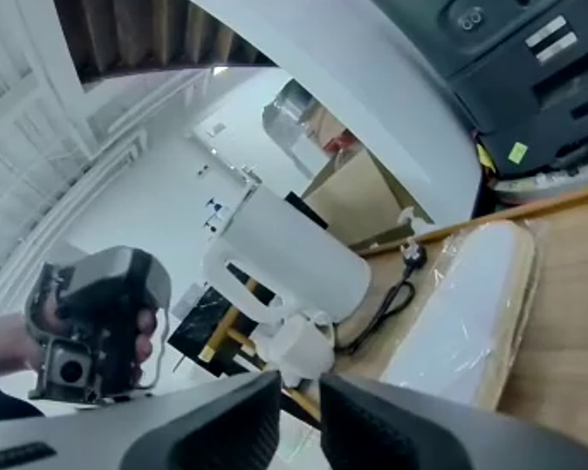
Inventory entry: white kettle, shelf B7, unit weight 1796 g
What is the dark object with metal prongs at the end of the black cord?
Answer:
It is an electrical plug.
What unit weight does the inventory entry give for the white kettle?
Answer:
The entry gives a unit weight of 1796 g.
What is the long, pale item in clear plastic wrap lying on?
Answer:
A wooden surface
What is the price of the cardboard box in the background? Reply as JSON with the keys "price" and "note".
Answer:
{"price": null, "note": "The price can't be told from the photo."}
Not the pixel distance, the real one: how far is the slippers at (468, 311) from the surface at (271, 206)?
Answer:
0.294 meters
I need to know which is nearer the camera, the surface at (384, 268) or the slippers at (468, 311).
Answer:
The closer one is the slippers at (468, 311).
